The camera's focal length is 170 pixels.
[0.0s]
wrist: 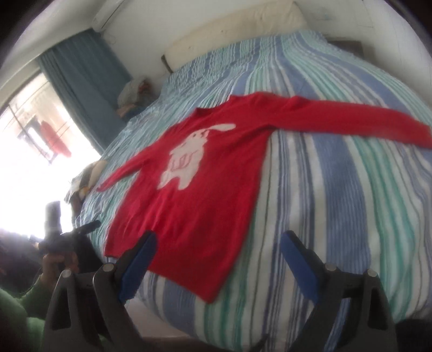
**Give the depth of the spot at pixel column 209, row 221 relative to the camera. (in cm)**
22.1 cm.

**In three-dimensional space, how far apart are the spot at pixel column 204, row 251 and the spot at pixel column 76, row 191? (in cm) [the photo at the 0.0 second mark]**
92.4 cm.

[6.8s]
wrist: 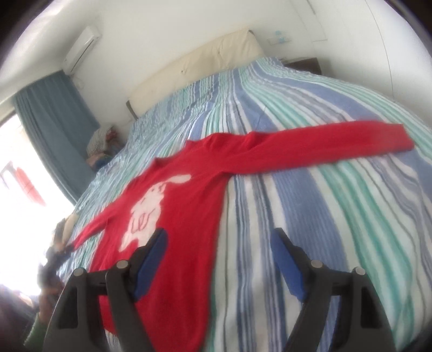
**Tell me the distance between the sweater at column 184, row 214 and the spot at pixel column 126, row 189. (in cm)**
34.3 cm.

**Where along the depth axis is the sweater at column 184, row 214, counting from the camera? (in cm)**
26.3 cm.

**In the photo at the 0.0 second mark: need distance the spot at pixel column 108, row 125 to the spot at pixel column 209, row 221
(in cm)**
216.1 cm.

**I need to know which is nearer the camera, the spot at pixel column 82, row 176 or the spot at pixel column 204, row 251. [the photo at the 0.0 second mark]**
The spot at pixel column 204, row 251.

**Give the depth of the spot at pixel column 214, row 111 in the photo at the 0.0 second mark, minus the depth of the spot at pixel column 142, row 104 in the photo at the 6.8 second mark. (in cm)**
-118.1 cm.

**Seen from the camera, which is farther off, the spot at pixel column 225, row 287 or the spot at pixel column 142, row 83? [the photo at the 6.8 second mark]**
The spot at pixel column 142, row 83.

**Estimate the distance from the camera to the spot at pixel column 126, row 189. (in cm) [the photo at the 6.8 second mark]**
49.6 cm.

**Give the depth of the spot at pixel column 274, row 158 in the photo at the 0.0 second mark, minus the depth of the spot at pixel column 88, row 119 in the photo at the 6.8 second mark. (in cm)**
-160.8 cm.

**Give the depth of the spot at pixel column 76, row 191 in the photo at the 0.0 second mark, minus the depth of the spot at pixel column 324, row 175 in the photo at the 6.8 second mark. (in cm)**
50.3 cm.

